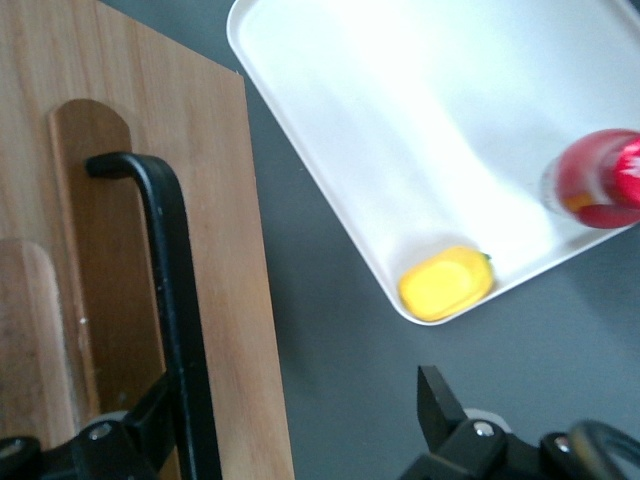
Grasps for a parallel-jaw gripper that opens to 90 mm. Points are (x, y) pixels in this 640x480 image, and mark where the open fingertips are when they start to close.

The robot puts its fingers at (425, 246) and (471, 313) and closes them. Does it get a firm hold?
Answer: Yes

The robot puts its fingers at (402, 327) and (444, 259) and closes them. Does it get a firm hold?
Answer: No

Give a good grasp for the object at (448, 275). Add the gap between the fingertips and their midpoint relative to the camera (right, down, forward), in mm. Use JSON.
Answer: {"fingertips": [[422, 246], [473, 314]], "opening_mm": 75, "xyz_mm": [110, 35, 343]}

